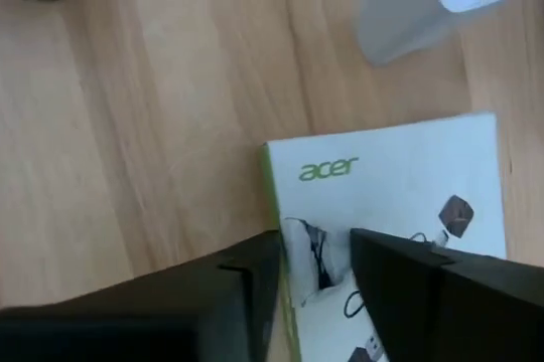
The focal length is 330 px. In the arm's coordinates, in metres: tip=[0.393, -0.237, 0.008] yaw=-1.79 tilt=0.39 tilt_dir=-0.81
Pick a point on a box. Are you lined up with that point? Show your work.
Box: at (315, 255)
Where the gripper would land: (311, 241)
Error right in the image ~ -0.004 m
Error up in the image ~ -0.001 m
Image right, in the arm's axes = (cos(yaw), sin(yaw)) = (cos(-1.79), sin(-1.79)) = (-0.217, -0.976)
Image up, in the arm's axes = (-sin(yaw), cos(yaw)) = (0.976, -0.217)
Move = error right * image right + error up * image up = -0.004 * (-0.217, -0.976) + (-0.001) * (0.976, -0.217) = (0.000, 0.004) m
New position = tip + move = (0.393, -0.237) + (0.000, 0.004) = (0.393, -0.233) m
Length of the move = sqrt(0.000**2 + 0.004**2) = 0.004 m
Lined up (within 0.02 m)? 0.004 < 0.02, so yes
